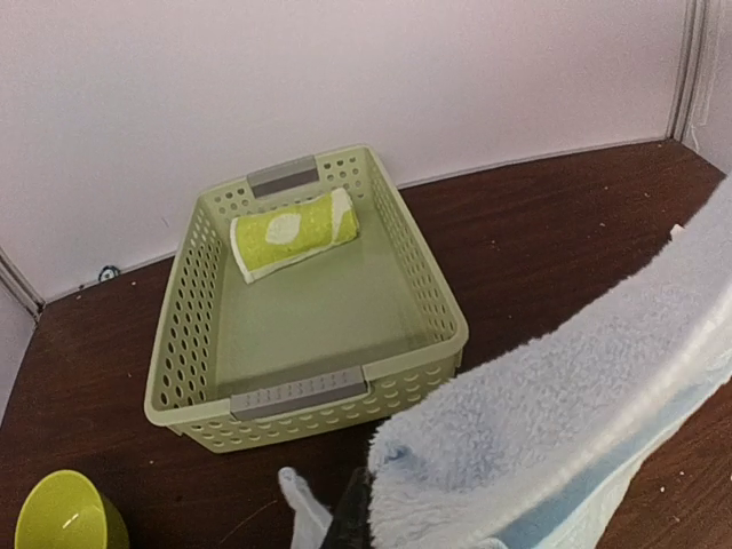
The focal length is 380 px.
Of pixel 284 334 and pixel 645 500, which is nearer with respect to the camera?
pixel 645 500

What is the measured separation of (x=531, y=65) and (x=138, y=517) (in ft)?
2.157

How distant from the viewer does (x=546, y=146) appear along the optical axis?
525 millimetres

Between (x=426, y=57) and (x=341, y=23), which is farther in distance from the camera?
(x=426, y=57)

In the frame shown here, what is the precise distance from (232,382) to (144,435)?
0.101 meters

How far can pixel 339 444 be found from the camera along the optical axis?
10.37 inches

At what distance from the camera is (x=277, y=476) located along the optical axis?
0.250m

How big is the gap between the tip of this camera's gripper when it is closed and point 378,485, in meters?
0.015

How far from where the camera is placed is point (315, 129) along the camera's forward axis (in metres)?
0.440

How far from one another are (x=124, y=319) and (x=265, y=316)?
0.669 ft

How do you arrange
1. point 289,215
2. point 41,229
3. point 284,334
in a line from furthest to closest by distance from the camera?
point 41,229 > point 289,215 > point 284,334

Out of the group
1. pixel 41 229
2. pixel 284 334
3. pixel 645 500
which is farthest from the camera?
pixel 41 229

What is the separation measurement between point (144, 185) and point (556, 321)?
0.500m

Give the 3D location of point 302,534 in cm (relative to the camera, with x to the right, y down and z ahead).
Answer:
(-4.9, 16.5, 21.6)

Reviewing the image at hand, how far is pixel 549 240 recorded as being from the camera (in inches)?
14.94

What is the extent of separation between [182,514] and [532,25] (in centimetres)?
63.9

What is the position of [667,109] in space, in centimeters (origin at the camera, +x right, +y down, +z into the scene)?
(52.9, -32.2, 50.9)

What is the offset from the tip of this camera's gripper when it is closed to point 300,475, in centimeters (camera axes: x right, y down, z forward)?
(-5.5, 8.2, 15.6)

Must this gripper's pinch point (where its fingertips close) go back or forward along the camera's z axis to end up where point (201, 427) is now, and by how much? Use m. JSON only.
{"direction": "forward", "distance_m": 0.135}

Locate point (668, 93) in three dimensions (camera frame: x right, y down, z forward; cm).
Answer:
(51.9, -34.2, 48.7)

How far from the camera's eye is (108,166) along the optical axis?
39.4cm

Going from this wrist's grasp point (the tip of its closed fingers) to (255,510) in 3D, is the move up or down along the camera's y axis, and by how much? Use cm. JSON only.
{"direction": "down", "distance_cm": 10.6}

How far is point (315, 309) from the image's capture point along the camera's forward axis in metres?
0.353

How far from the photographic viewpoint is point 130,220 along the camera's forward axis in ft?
1.484

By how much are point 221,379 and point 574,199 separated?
1.440ft

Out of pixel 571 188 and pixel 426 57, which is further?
pixel 571 188

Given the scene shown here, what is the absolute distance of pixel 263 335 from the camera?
0.340 meters
